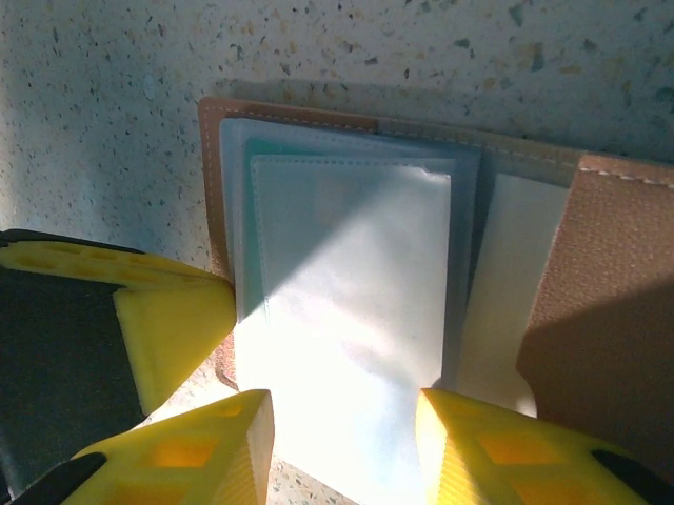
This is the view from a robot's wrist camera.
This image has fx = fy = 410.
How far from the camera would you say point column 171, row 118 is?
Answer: 138 mm
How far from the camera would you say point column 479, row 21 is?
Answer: 77 mm
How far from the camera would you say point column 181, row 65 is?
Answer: 128 mm
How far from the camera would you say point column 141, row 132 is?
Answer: 151 mm
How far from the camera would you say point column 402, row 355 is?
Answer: 97 mm
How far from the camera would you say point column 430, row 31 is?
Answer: 83 mm
